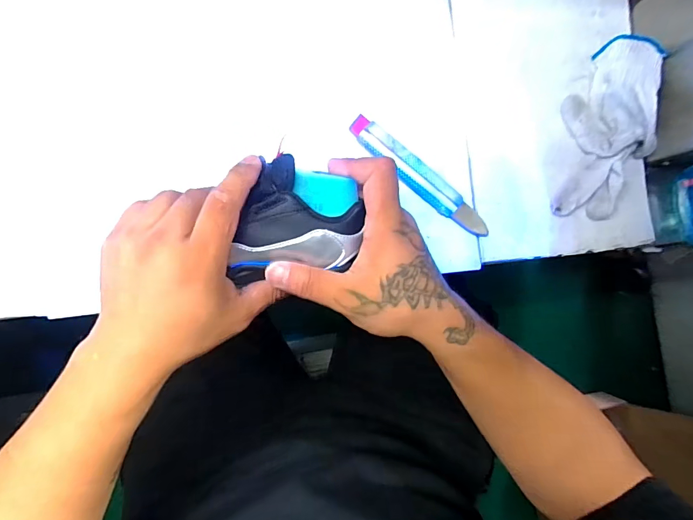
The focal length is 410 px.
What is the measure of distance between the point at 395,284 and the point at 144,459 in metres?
0.355

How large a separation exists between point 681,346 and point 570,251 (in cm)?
93.6

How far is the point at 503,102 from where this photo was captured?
41.8cm

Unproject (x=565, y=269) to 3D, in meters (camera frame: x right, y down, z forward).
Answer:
(0.634, 0.029, 1.188)

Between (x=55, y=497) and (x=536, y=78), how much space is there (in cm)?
53.4

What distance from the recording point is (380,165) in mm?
287

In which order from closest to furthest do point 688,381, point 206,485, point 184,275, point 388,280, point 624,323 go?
point 184,275, point 388,280, point 206,485, point 688,381, point 624,323

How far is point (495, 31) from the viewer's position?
0.419 metres

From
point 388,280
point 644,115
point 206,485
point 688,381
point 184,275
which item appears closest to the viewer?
point 184,275

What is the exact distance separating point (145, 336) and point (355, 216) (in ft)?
0.536

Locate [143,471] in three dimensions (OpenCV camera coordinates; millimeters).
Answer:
(-216, 225, 436)

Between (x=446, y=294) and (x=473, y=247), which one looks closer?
(x=446, y=294)

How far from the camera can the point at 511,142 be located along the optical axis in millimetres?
416

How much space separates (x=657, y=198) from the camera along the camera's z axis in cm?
46.0

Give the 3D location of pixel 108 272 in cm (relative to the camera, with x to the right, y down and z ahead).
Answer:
(-16.0, 0.8, 27.5)

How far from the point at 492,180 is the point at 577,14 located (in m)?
0.203

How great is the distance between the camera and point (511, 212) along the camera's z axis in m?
0.414

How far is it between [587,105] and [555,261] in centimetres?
82.9

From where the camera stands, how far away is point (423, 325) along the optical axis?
300 mm

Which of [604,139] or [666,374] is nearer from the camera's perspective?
[604,139]

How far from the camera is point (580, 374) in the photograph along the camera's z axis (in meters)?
1.396

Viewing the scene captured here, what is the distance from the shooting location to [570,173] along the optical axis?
421 mm

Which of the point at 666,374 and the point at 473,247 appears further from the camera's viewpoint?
the point at 666,374
